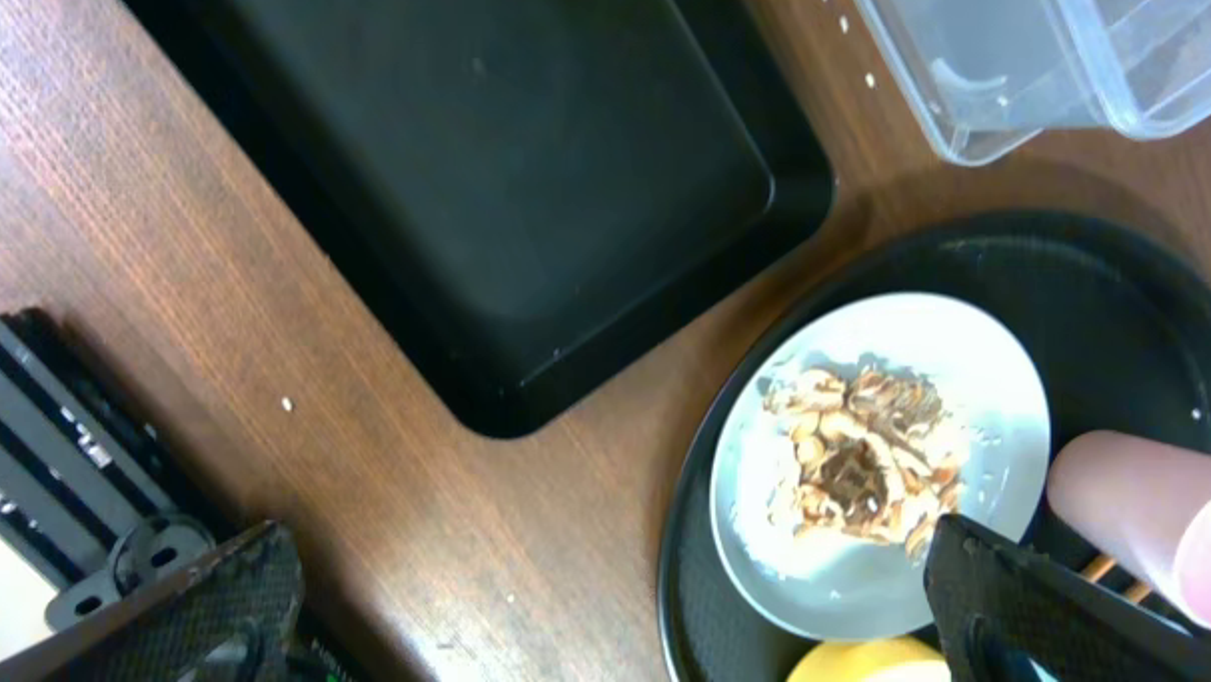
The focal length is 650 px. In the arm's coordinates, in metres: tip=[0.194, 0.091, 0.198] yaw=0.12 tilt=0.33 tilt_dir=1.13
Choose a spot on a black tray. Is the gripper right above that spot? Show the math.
Black tray: at (522, 131)
Spot straight below the gripper: (534, 317)
Gap right in the image ~ -0.004 m
Gap up in the image ~ 0.083 m
Image right, in the arm's axes = (cos(yaw), sin(yaw)) = (cos(0.12), sin(0.12)) = (0.993, 0.120)
Image up, in the arm's axes = (-sin(yaw), cos(yaw)) = (-0.120, 0.993)
Move = gap right * image right + gap up * image up = -0.004 * (0.993, 0.120) + 0.083 * (-0.120, 0.993) = (-0.014, 0.082) m
Goal = tip + move = (0.194, 0.091) + (-0.014, 0.082) = (0.180, 0.173) m
Length of the move = sqrt((-0.014)**2 + 0.082**2) = 0.083 m
Lined up (within 0.02 m)? 0.083 >= 0.02, so no
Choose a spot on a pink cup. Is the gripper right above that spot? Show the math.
Pink cup: at (1158, 501)
Spot straight below the gripper: (534, 317)
Gap right in the image ~ 0.288 m
Gap up in the image ~ -0.082 m
Image right, in the arm's axes = (cos(yaw), sin(yaw)) = (cos(0.12), sin(0.12)) = (0.993, 0.120)
Image up, in the arm's axes = (-sin(yaw), cos(yaw)) = (-0.120, 0.993)
Move = gap right * image right + gap up * image up = 0.288 * (0.993, 0.120) + (-0.082) * (-0.120, 0.993) = (0.296, -0.047) m
Goal = tip + move = (0.194, 0.091) + (0.296, -0.047) = (0.490, 0.044) m
Length of the move = sqrt(0.296**2 + (-0.047)**2) = 0.300 m
Lined up (within 0.02 m)? 0.300 >= 0.02, so no
